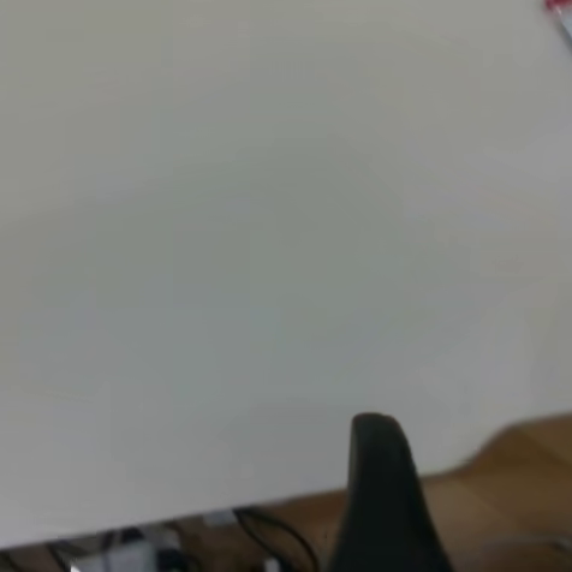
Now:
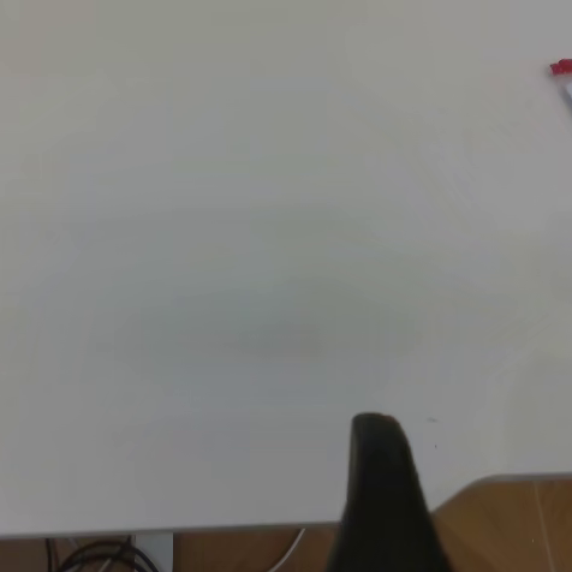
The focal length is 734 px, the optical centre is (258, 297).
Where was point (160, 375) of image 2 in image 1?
[204, 371]
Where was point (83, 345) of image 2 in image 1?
[129, 352]
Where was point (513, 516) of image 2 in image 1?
hidden
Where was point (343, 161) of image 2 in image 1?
[346, 132]
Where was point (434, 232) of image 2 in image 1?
[443, 194]
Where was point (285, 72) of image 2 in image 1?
[277, 43]
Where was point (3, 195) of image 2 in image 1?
[27, 214]
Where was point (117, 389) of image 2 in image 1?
[167, 390]
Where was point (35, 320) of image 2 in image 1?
[81, 334]
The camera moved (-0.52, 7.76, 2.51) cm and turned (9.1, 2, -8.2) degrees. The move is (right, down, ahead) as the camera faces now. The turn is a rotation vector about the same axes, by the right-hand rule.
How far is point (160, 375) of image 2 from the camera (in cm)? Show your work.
Same point in image 1: (204, 371)
Lens distortion: small
Corrected for the turn = (204, 371) rotated by (-9.1, -2, 8.2) degrees = (157, 481)
Disparity in y = 481 - 375 = 106 px
Pixels from centre = 481 - 297 = 184 px
Depth = (focal length × move down - pixels from centre × move ahead) / disparity = (734 × 7.76 - 184 × 2.51) / 106 = (5695.84 - 461.84) / 106 = 5234 / 106 = 49.4 cm
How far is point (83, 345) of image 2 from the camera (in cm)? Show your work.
Same point in image 1: (129, 352)
Lens distortion: small
Corrected for the turn = (129, 352) rotated by (-9.1, -2, 8.2) degrees = (84, 450)
Disparity in y = 450 - 345 = 105 px
Pixels from centre = 450 - 297 = 153 px
Depth = (focal length × move down - pixels from centre × move ahead) / disparity = (734 × 7.76 - 153 × 2.51) / 105 = (5695.84 - 384.03) / 105 = 5311.81 / 105 = 50.6 cm
